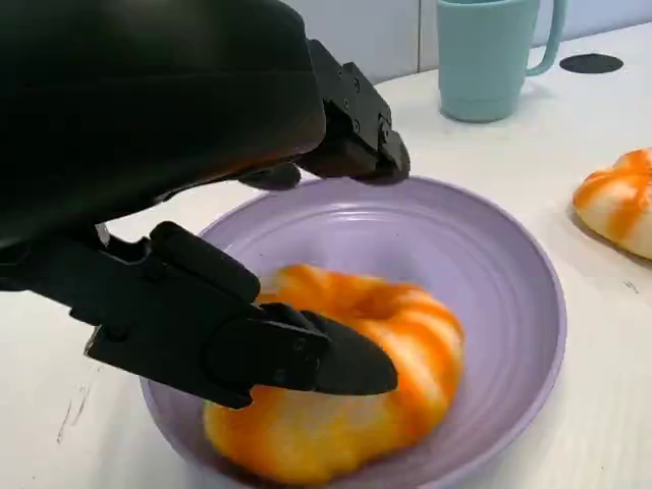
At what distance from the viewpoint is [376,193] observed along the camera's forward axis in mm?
249

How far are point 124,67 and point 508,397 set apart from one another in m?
0.159

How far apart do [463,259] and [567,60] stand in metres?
0.292

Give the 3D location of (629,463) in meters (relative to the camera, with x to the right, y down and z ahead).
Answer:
(0.109, 0.080, 0.145)

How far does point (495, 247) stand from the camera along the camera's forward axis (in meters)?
0.209

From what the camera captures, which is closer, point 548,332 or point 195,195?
point 548,332

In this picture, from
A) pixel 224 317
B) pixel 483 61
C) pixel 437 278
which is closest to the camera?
pixel 224 317

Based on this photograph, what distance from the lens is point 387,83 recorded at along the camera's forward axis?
0.412 meters

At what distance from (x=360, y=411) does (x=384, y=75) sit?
0.380 meters

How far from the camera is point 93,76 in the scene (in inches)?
2.10

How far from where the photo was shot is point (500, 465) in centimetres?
15.1

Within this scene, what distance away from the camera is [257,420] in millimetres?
131

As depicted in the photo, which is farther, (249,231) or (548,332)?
(249,231)

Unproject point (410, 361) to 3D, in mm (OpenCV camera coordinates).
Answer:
(28, 41, 141)

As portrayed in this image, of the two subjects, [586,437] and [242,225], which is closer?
[586,437]

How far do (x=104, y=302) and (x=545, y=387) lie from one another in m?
0.139

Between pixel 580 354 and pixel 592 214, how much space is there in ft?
0.268

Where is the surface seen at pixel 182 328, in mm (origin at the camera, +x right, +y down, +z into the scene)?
(-33, 18, 88)

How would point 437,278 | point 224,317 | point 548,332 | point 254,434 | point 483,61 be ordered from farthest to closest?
point 483,61
point 437,278
point 548,332
point 254,434
point 224,317

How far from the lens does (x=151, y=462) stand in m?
0.171

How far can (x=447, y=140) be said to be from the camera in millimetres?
316

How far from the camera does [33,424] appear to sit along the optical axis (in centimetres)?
19.4

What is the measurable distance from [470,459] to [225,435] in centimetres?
8.0
